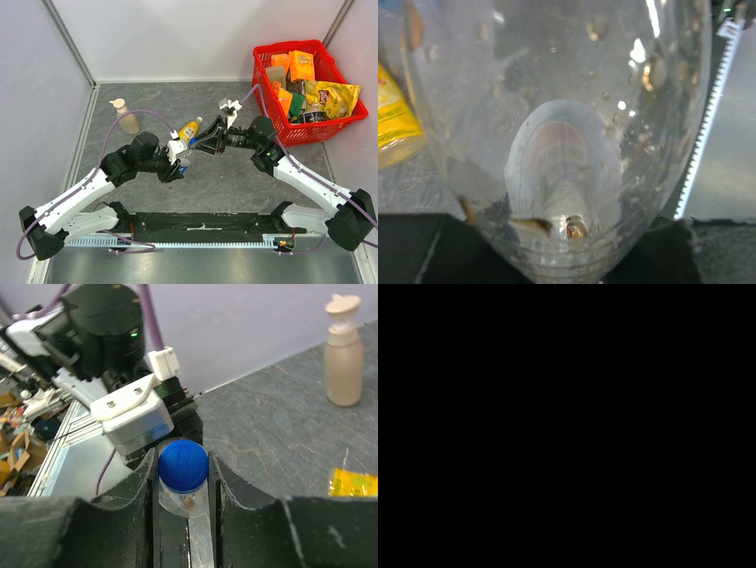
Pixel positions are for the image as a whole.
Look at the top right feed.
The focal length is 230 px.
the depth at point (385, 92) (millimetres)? Roughly 255 mm.
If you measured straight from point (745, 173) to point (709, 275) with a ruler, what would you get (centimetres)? It's about 44.3 cm.
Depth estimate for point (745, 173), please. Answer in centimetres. Maybe 37.8 cm.
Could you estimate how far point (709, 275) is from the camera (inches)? Roughly 1.1 in from the viewpoint.
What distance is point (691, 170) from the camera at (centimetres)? 36.2 cm or so.
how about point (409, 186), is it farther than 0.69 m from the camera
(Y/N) N.
